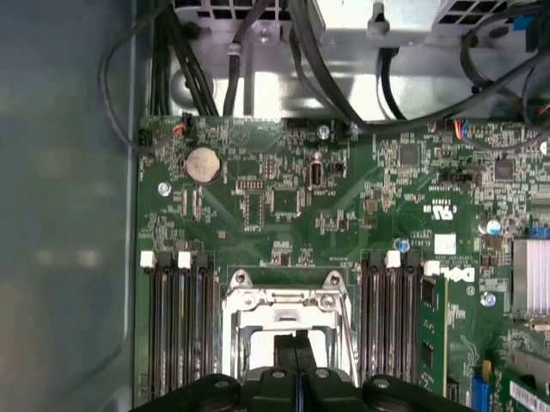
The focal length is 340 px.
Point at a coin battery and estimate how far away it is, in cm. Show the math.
Location: (202, 162)
Opposite edges: (192, 150), (214, 181)
Apparent size = sqrt((214 - 192)^2 + (181 - 150)^2) = 38 px
True size ≈ 2.2 cm
Depth = focal length * true size / apparent size = 340 * 2.2 / 38 = 19.7 cm
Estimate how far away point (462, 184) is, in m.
0.204
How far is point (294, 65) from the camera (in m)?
0.219
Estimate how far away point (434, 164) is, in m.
0.205
